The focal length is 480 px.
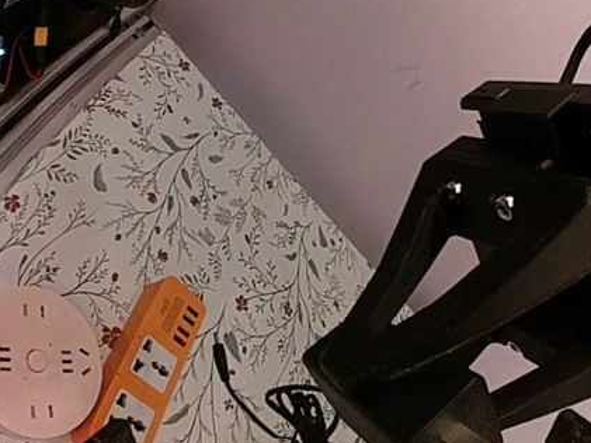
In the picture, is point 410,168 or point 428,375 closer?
point 428,375

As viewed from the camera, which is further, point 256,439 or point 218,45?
point 218,45

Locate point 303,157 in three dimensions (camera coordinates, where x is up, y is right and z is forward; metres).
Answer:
(0.095, 0.012, 0.708)

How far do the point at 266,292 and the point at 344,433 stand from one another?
19.8cm

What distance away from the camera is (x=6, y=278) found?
0.300m

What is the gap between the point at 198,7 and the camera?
581 mm

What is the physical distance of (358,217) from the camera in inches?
30.21

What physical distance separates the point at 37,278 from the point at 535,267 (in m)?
0.333

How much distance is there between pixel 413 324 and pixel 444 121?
561mm

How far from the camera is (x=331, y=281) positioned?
646 mm

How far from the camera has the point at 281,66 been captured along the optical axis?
615 mm

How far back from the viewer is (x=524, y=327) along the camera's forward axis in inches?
5.49

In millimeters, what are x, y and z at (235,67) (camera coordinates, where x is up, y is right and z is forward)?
(208, -84, 628)

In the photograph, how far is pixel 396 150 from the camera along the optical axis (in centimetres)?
66.9

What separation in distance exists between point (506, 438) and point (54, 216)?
2.226ft

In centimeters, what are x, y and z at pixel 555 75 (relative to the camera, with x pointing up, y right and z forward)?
(18.9, 33.4, 53.6)

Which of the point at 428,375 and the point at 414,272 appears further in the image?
the point at 414,272

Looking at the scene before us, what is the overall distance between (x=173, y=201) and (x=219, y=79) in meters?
0.252

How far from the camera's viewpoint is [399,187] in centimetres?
71.1

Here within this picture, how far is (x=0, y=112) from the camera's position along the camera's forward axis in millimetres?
335

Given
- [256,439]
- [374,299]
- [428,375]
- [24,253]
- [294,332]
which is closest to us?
[428,375]

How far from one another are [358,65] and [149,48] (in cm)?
26.4

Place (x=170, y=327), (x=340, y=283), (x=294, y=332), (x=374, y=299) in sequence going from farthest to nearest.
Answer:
(x=340, y=283) > (x=294, y=332) > (x=170, y=327) > (x=374, y=299)
